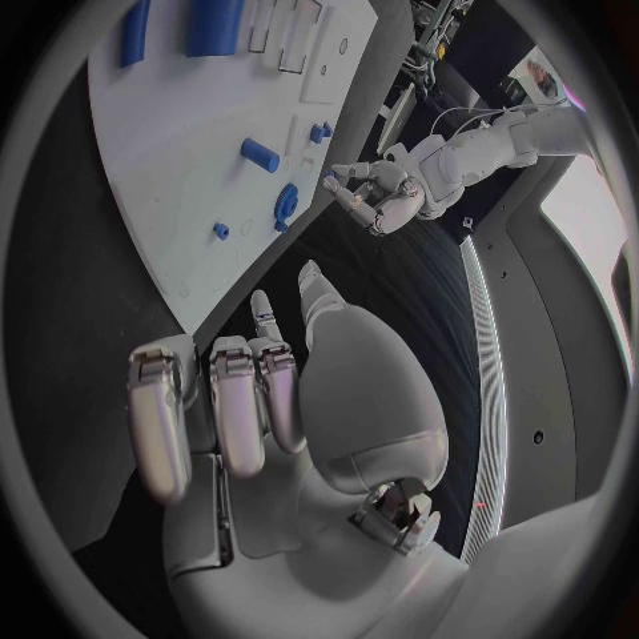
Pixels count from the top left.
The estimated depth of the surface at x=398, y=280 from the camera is 44.4 inches.
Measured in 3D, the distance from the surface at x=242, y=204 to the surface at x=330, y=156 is 12.4 inches.
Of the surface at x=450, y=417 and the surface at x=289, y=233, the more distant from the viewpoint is the surface at x=450, y=417.
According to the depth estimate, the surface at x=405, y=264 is 48.9 inches from the camera.
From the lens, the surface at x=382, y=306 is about 38.0 inches away.
